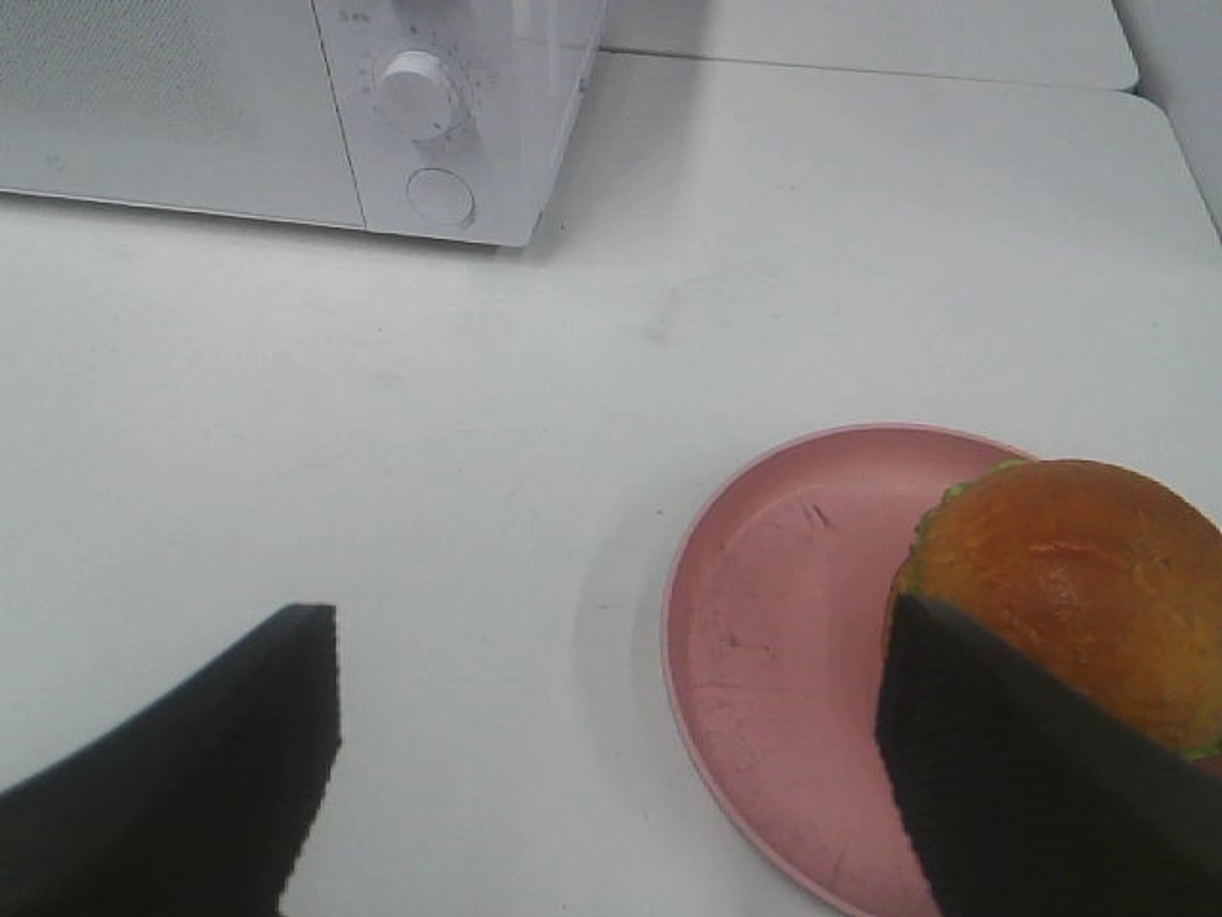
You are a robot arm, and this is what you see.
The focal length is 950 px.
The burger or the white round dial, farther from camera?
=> white round dial
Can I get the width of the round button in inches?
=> 1.4
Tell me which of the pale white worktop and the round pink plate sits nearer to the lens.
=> round pink plate
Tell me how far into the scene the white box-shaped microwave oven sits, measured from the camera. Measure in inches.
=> 18.7
